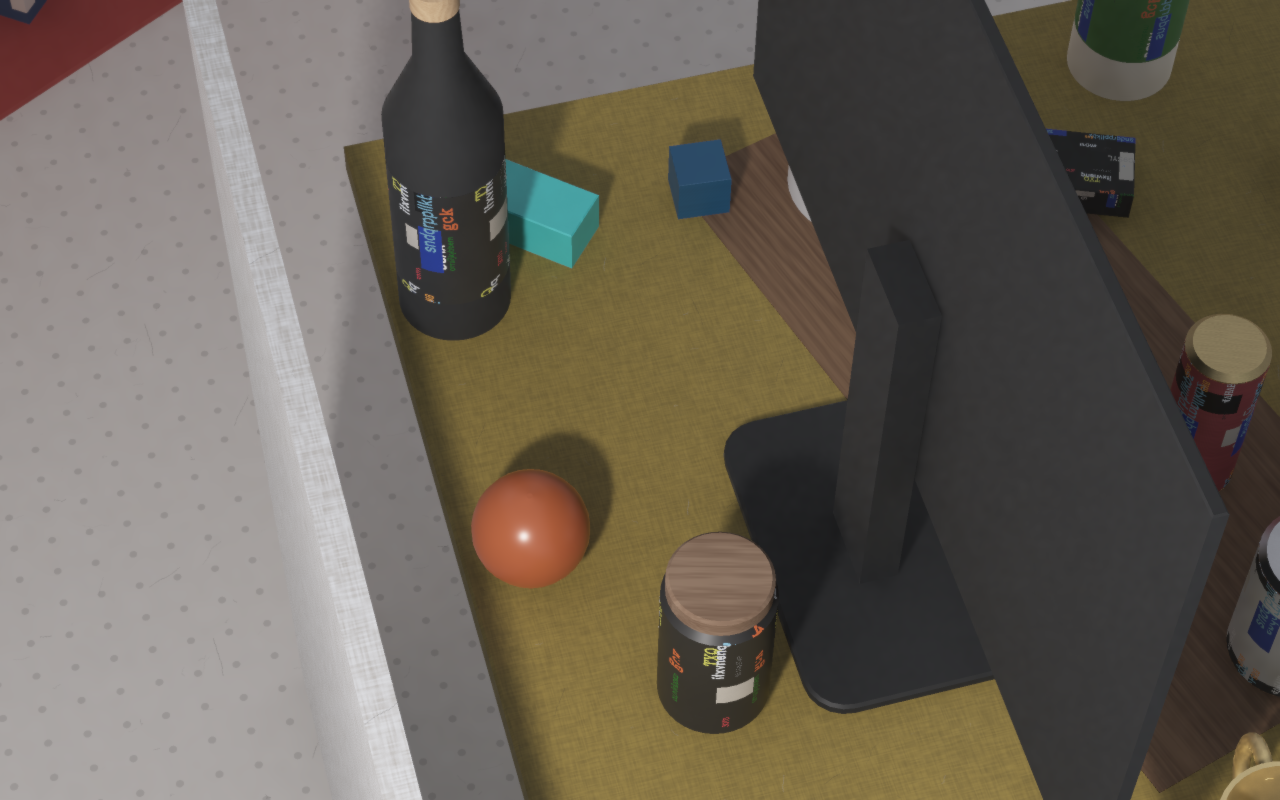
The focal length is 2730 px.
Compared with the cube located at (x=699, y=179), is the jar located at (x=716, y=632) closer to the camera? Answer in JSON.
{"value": true}

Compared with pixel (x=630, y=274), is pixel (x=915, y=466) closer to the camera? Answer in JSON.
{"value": true}

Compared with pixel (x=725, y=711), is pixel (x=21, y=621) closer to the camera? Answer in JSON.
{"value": false}

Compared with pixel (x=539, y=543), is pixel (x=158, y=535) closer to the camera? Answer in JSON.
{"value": false}

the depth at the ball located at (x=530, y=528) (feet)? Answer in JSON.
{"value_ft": 5.5}

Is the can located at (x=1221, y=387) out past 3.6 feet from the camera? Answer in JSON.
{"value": true}

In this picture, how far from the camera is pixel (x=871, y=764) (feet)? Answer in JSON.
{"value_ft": 5.4}

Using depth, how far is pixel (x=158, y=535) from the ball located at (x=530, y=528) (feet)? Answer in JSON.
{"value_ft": 3.3}

